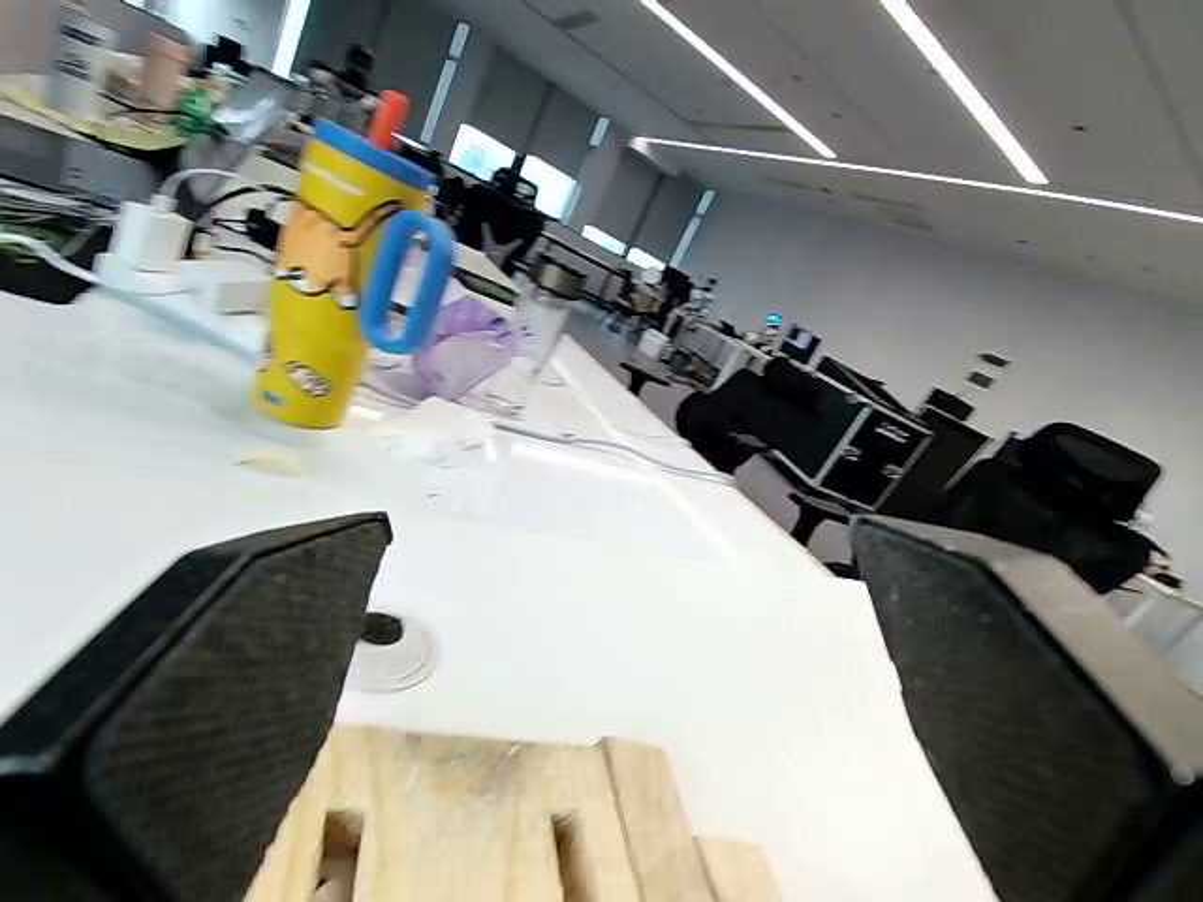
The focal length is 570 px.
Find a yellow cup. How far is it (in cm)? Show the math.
Pixel: (361, 211)
Edges: (321, 427), (391, 154)
Apparent size = sqrt((391 - 321)^2 + (427 - 154)^2) = 282 px
Physical size: about 20.5 cm
Depth = focal length * physical size / apparent size = 570 * 20.5 / 282 = 41.4 cm
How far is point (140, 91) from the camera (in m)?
1.152
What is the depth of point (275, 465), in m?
0.382
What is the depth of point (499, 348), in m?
0.611
